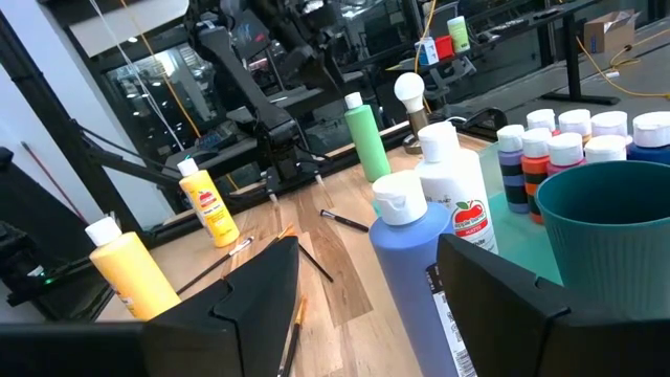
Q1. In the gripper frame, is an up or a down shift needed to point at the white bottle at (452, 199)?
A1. down

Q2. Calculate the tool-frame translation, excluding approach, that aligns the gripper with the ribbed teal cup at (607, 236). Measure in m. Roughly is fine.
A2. right by 0.14 m, down by 0.04 m

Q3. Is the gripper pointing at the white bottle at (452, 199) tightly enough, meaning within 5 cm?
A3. no

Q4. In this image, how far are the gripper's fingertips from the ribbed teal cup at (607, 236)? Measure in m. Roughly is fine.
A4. about 0.16 m

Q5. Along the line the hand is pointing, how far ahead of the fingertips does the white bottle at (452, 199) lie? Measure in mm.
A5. about 134 mm

